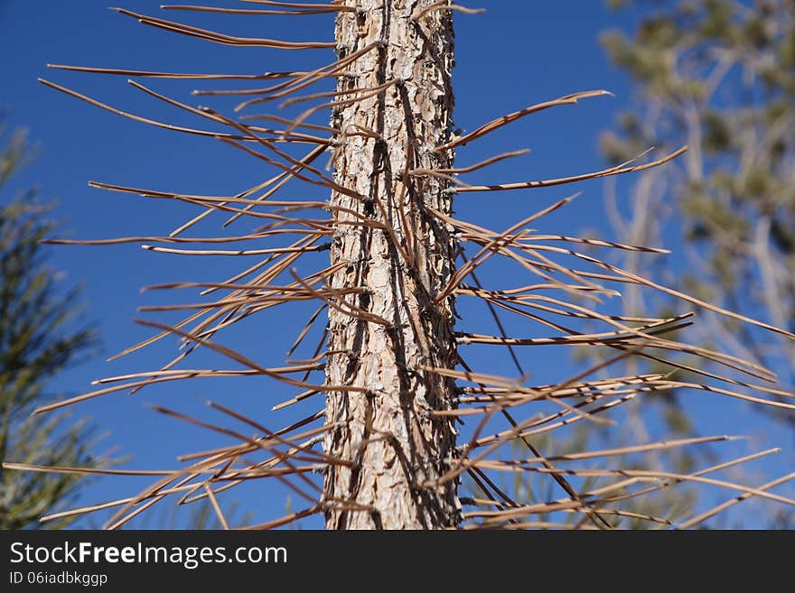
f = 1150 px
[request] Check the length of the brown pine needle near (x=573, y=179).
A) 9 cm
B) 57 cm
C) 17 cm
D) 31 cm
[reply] A)
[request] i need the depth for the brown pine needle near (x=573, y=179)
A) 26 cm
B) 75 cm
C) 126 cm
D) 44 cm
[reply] D)
